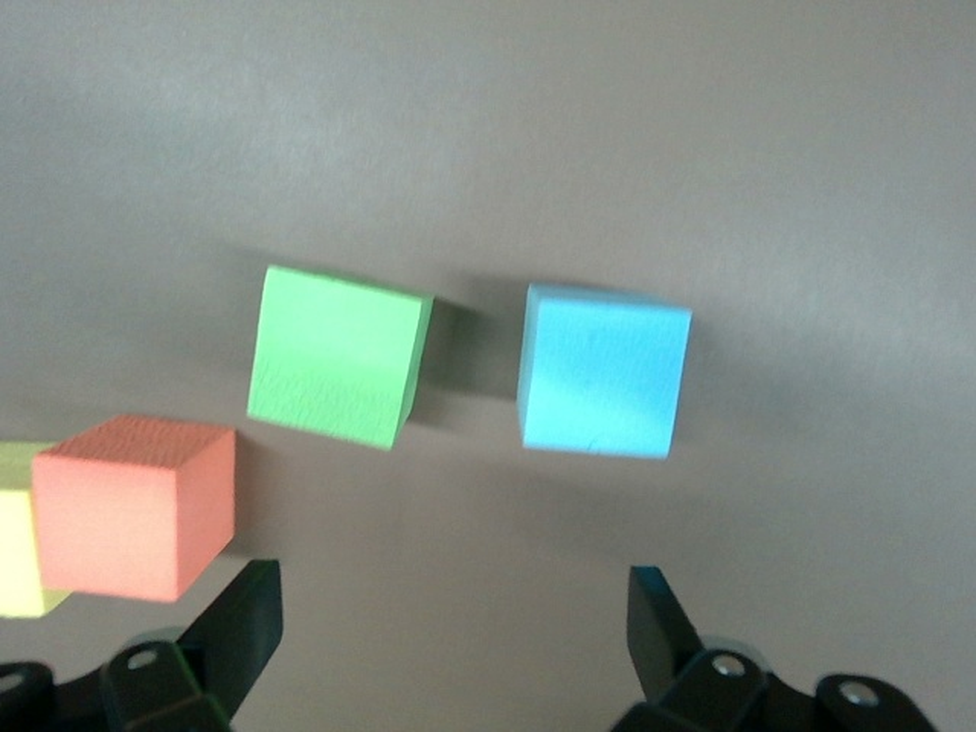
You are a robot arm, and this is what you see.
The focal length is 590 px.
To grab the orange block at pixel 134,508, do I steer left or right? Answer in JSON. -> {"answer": "left"}
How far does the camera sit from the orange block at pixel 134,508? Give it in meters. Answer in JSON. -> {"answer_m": 0.247}
